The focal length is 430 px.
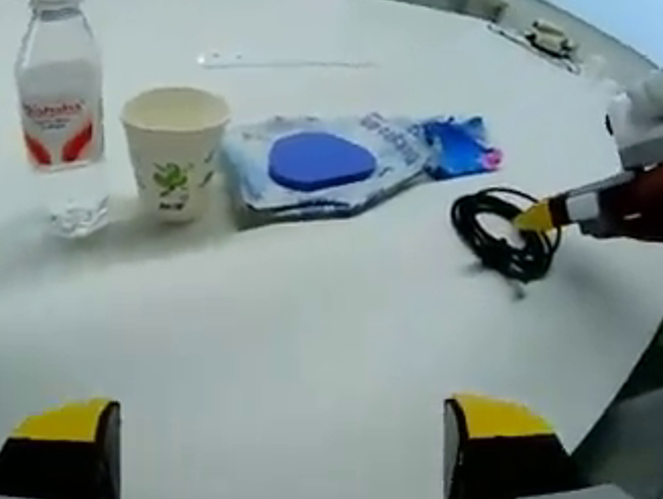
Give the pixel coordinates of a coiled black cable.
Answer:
(503, 235)

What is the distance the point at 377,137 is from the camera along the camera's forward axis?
0.44m

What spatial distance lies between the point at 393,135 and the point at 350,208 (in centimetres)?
12.4

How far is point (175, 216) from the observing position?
11.47 inches

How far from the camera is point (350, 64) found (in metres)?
0.65

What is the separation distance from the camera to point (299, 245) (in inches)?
12.41

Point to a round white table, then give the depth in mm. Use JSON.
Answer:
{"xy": [291, 363], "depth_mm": 242}

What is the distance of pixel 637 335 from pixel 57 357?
471 mm

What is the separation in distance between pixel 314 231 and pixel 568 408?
0.24 metres

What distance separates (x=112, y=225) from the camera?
0.921 ft

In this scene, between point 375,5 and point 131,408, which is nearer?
point 131,408

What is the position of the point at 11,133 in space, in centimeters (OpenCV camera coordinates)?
(-31.0, -10.9, 32.3)

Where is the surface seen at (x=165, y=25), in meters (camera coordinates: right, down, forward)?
(-0.275, -0.378, 0.619)

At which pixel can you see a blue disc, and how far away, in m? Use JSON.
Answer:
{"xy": [322, 163], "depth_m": 0.379}

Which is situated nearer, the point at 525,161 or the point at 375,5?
the point at 525,161

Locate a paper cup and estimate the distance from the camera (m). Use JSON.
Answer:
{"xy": [173, 151], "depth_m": 0.249}

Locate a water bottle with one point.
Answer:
(57, 74)

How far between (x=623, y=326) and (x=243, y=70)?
1.779 feet

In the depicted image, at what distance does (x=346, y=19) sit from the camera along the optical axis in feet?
2.91

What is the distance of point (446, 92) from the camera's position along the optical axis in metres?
0.66

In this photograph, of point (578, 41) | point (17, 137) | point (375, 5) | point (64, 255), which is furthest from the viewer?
point (578, 41)

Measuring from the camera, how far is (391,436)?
22.2cm
